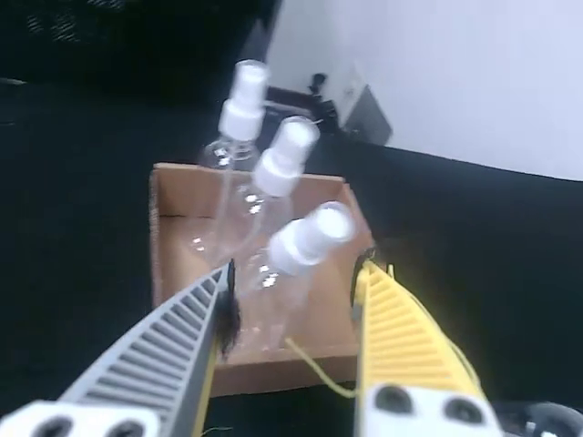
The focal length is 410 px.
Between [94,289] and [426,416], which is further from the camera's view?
[94,289]

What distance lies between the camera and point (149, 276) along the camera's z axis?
30.5cm

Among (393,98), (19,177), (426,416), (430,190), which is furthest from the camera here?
(393,98)

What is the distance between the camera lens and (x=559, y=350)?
1.248ft

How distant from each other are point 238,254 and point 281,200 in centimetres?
6.6

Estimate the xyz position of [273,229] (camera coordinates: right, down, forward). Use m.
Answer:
(-0.005, 0.010, 0.265)

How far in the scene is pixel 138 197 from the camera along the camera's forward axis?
0.358 metres

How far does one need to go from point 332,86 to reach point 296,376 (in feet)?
4.674

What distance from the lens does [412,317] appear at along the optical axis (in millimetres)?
104

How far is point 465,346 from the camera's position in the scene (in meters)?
0.349

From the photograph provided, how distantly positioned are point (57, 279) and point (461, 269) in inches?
14.23

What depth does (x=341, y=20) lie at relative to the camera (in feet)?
4.800

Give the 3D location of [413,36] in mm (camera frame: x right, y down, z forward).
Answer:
(356, -479, 1122)

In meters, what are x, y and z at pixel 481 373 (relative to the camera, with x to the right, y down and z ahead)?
(0.161, 0.128, 0.334)

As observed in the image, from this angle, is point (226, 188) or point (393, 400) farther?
point (226, 188)

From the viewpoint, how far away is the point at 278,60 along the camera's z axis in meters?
1.772

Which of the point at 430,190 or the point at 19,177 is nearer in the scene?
the point at 19,177

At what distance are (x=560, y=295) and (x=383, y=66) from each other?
0.972 meters

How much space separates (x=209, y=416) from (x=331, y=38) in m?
1.487

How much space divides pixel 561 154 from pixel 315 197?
615 mm

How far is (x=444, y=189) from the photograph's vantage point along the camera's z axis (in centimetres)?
52.5

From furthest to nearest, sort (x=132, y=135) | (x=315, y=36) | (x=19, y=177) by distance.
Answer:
(x=315, y=36)
(x=132, y=135)
(x=19, y=177)

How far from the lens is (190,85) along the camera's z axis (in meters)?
0.628
